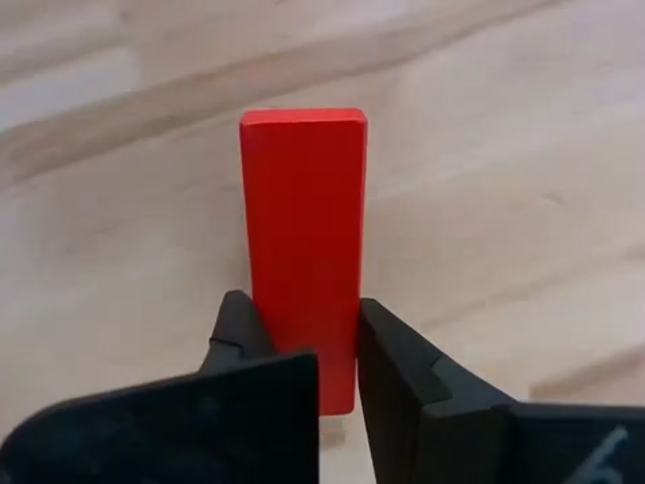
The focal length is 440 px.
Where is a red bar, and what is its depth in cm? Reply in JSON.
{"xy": [305, 143], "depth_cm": 8.3}
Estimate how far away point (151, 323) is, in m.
0.125
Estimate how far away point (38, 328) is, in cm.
11.9
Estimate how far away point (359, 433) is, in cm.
15.5
